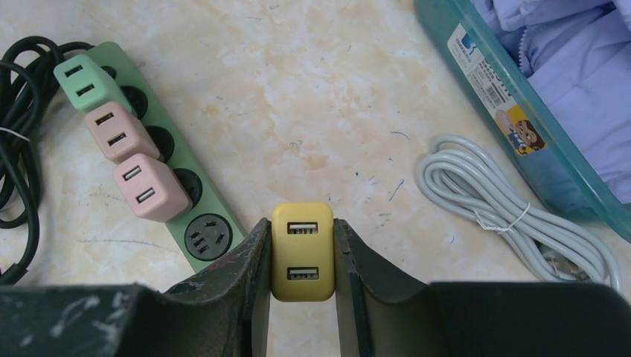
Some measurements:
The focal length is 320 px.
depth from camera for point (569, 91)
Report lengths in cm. 26.8 cm.
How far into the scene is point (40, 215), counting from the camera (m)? 0.273 m.
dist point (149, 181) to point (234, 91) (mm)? I'd say 137 mm.
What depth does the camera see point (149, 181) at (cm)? Maybe 20.7 cm.
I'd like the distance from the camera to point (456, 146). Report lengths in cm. It's about 30.3 cm away.
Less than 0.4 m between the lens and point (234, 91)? Yep
